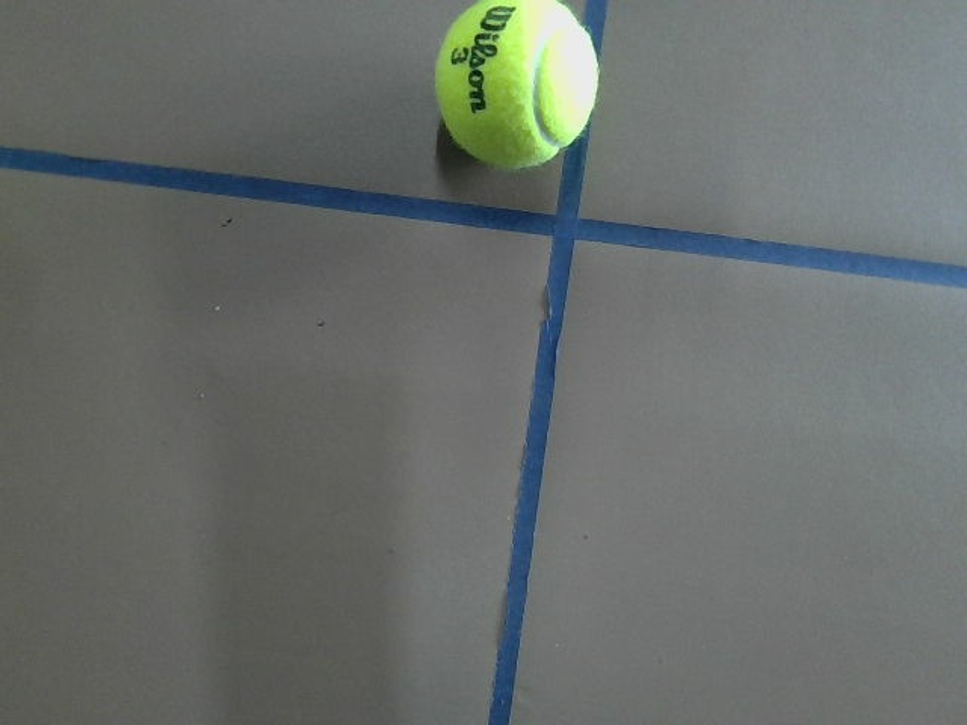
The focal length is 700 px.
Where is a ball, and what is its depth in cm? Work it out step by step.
Location: (515, 61)
Opposite edges: (435, 84), (597, 84)
Apparent span = 597 - 435 = 162 px
Real span ≈ 6.4 cm
Distance = focal length · real span / apparent span = 700 · 6.4 / 162 = 27.7 cm
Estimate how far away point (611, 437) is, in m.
0.34
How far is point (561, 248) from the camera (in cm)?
33.1
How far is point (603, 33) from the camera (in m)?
0.32
